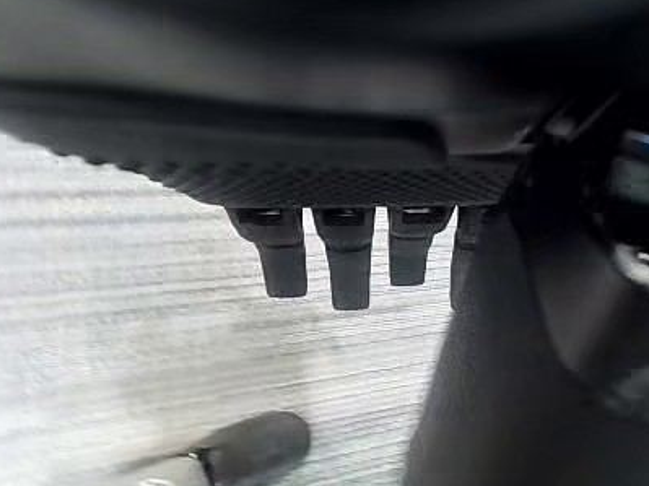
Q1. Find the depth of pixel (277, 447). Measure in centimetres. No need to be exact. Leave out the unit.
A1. 54

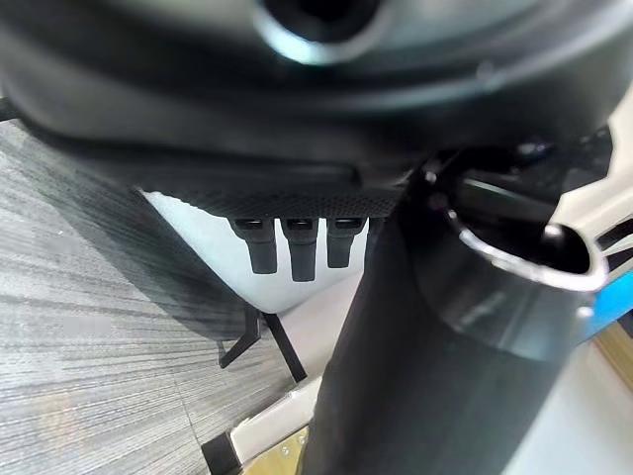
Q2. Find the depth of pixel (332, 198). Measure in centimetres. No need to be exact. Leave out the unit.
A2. 8

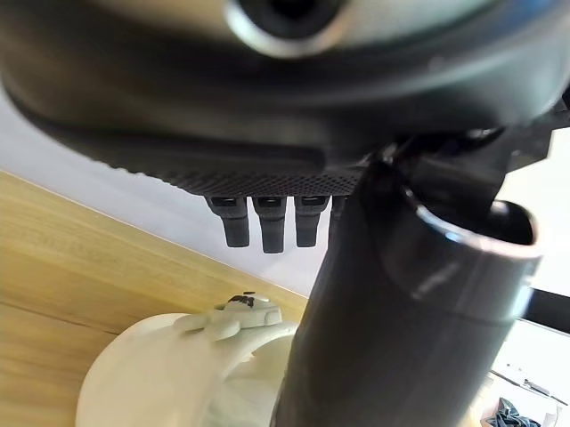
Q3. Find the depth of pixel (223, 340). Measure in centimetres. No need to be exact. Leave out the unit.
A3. 14

